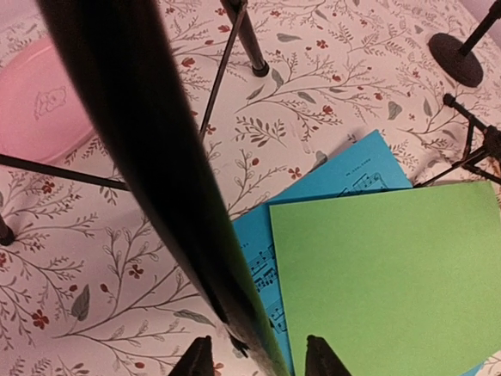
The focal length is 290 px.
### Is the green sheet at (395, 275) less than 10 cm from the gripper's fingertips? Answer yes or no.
no

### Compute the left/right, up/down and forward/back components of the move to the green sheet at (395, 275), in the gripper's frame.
12.8 cm to the right, then 8.3 cm down, then 13.5 cm forward

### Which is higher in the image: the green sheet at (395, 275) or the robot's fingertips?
the green sheet at (395, 275)

